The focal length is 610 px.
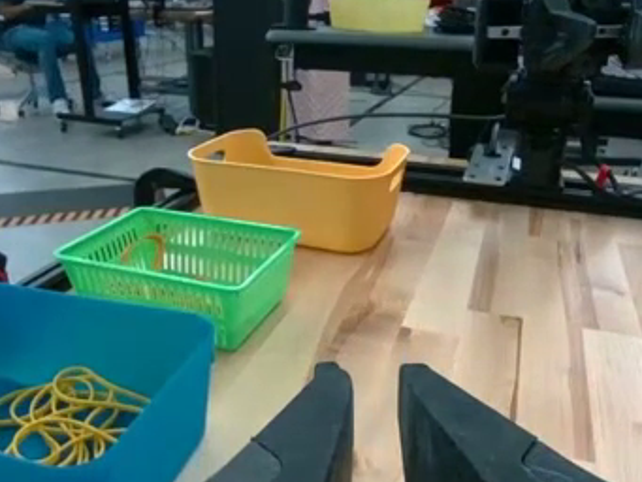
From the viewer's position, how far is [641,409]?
366 mm

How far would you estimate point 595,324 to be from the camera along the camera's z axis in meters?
0.462

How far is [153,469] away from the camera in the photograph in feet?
0.902

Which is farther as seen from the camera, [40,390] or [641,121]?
[641,121]

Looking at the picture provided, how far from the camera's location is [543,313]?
47.7cm

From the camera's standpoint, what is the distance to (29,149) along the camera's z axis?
4.102 m

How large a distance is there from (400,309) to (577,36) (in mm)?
249

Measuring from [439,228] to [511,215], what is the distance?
0.098 meters

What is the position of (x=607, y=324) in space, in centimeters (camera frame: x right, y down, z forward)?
(21.9, 6.4, 46.2)

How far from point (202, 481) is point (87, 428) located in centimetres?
7.0

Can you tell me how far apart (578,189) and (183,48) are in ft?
16.671

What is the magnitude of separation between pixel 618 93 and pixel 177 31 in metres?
4.818

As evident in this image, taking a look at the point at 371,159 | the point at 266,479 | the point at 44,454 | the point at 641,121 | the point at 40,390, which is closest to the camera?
the point at 266,479

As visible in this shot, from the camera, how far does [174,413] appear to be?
0.286 m

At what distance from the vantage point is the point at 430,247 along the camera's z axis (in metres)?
0.594

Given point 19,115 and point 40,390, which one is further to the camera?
point 19,115

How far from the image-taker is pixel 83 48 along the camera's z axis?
435.8 centimetres

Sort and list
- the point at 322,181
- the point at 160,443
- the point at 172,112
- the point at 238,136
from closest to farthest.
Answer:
1. the point at 160,443
2. the point at 322,181
3. the point at 238,136
4. the point at 172,112

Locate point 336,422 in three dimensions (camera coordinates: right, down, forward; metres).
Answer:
(0.002, 0.024, 0.079)

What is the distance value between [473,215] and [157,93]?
4768mm

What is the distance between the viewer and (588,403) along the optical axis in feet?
1.219

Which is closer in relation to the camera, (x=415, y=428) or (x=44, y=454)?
(x=415, y=428)

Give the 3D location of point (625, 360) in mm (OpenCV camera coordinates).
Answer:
(212, 83, 418)
